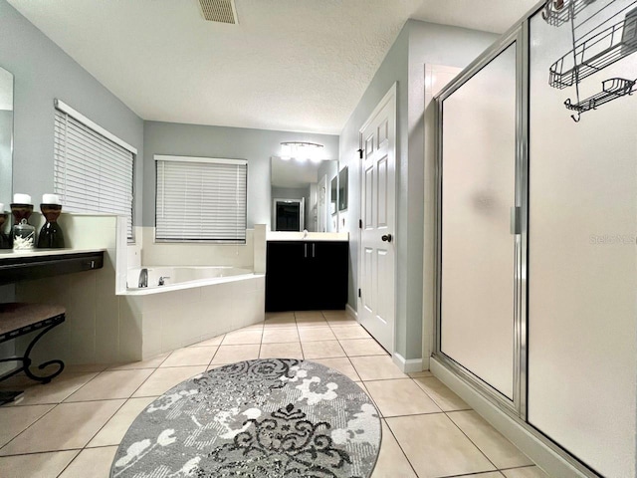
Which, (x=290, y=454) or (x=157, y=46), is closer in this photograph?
(x=290, y=454)

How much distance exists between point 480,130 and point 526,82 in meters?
0.29

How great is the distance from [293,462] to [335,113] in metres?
3.10

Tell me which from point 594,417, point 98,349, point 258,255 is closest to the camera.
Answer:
point 594,417

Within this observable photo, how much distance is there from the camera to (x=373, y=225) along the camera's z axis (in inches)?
92.3

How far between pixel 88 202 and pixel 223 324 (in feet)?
5.70

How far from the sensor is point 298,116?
3119mm

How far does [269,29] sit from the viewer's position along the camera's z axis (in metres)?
1.84

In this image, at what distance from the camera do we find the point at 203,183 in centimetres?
347

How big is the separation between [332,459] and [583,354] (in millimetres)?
971

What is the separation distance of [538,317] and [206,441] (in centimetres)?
146

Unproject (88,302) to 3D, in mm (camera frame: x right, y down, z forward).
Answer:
(-1584, 435, 1813)

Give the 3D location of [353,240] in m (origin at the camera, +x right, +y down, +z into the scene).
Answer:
(0.40, 0.02, 2.97)

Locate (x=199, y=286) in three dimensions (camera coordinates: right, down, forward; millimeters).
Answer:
(-1013, 403, 2246)

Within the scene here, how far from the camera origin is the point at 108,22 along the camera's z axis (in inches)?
70.4

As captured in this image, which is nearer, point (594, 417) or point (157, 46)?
point (594, 417)

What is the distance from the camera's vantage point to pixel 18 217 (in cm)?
158

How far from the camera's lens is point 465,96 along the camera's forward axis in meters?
1.50

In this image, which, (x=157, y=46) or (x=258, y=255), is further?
(x=258, y=255)

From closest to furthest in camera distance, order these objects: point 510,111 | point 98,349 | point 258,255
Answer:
point 510,111, point 98,349, point 258,255

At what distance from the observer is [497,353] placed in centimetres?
127

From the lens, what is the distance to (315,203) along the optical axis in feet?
11.6

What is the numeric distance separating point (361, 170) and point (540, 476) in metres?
2.36
